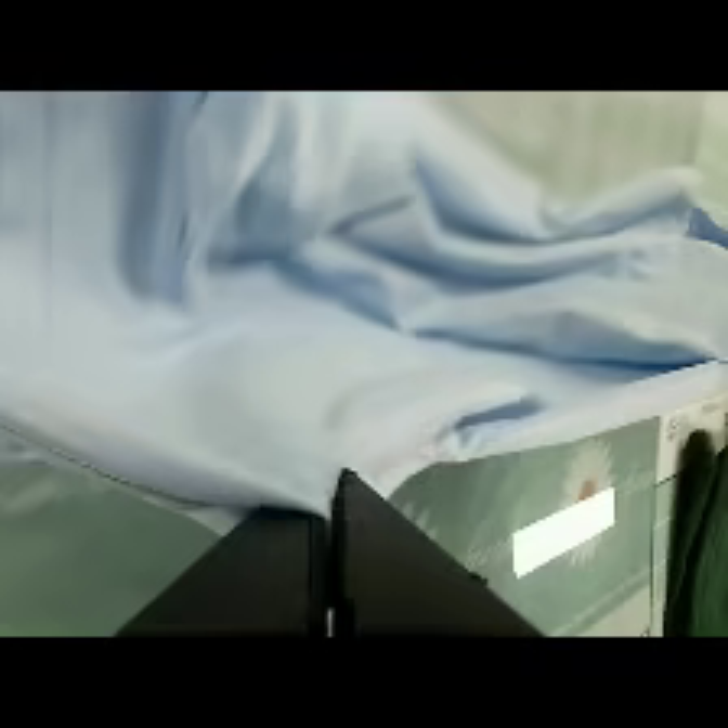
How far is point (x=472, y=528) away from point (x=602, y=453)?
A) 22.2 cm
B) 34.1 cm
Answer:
A
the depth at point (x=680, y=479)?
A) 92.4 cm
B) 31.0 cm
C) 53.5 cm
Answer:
A
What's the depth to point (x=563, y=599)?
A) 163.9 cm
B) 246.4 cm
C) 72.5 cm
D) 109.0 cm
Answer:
C
